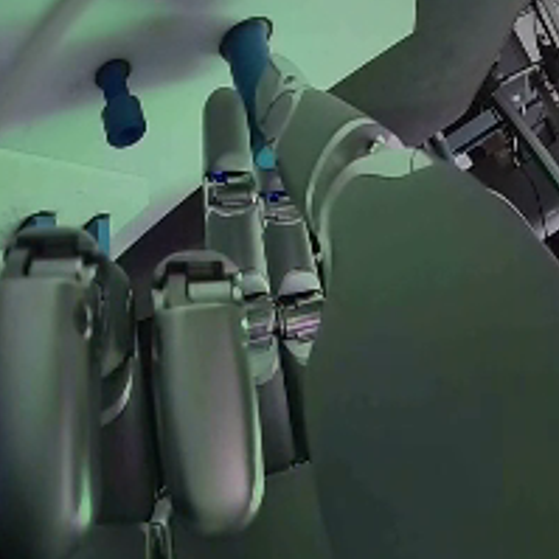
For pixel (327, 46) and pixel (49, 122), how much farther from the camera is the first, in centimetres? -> It's 6.2 centimeters deeper.
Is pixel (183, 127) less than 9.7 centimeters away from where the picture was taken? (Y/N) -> N
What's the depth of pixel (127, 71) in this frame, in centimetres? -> 11.8 centimeters, roughly.
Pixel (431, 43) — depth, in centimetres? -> 24.6 centimeters.
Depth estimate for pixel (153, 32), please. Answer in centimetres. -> About 11.1 centimeters from the camera.
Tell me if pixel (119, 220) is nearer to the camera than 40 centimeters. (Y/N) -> Y
